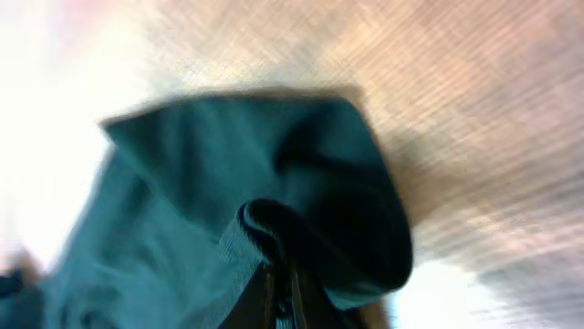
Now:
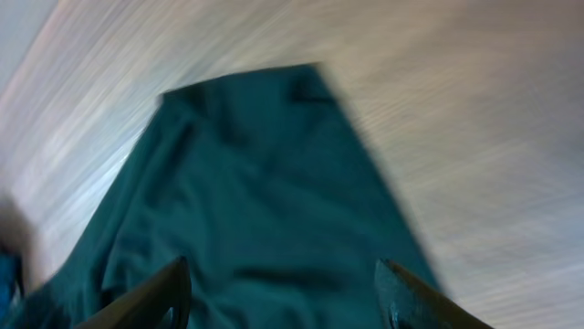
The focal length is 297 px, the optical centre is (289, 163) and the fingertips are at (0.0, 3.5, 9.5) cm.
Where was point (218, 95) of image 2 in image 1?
[183, 133]
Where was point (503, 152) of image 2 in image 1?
out of view
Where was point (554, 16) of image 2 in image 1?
out of view
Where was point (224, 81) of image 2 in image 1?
[193, 109]
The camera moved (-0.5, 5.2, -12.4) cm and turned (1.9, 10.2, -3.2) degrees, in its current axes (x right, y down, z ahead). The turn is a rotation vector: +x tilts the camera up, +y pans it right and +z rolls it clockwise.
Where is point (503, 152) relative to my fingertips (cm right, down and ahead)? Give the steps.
Same point in image 1: out of view, so can't triangulate
Depth by eye ≈ 18.5 cm
Right of the camera ≈ 13.5 cm
Down from the camera ≈ -0.7 cm
Offset = (right, down, depth) - fingertips = (13.5, -0.7, 18.5) - (0.0, 3.5, 9.5) = (13.5, -4.2, 9.0) cm
Is that point where the fingertips would close? no
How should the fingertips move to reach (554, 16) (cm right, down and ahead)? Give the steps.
Same point in image 1: out of view, so can't triangulate
Depth by eye ≈ 17.0 cm
Right of the camera ≈ 15.3 cm
Down from the camera ≈ -8.5 cm
Offset = (right, down, depth) - fingertips = (15.3, -8.5, 17.0) - (0.0, 3.5, 9.5) = (15.3, -12.0, 7.5) cm
Is that point where the fingertips would close? no
